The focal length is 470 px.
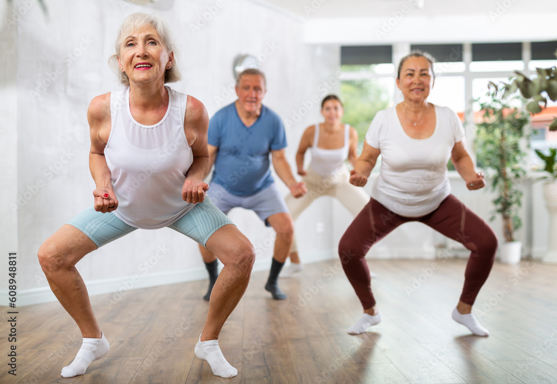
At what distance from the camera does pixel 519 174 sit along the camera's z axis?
5.30 metres

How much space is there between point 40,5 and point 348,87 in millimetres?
3559

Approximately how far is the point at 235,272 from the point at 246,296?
1.67m

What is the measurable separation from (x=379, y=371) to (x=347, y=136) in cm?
253

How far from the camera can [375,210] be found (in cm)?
237

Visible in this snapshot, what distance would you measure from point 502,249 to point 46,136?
451 cm

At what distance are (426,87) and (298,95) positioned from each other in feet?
9.09

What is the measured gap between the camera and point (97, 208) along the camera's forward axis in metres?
1.57

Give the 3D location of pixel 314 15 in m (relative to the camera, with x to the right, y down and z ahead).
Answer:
(0.40, -1.93, 5.07)

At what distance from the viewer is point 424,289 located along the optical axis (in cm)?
355

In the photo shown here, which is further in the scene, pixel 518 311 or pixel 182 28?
pixel 182 28

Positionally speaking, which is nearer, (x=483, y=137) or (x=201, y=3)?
(x=201, y=3)

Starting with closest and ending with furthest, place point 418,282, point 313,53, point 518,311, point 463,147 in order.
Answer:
point 463,147 < point 518,311 < point 418,282 < point 313,53

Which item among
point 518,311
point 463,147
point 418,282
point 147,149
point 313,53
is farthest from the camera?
point 313,53

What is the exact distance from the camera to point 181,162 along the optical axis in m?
1.75

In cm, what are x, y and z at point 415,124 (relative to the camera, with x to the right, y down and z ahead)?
(69, -34, 233)

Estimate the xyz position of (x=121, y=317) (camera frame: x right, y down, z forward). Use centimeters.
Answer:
(-91, 73, 271)

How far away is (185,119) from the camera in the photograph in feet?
5.74

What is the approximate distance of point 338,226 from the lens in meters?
5.38

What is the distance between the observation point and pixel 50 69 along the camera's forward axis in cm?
316

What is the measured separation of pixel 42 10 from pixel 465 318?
322cm

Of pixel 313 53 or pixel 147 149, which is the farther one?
pixel 313 53

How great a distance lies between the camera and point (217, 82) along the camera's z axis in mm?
4188
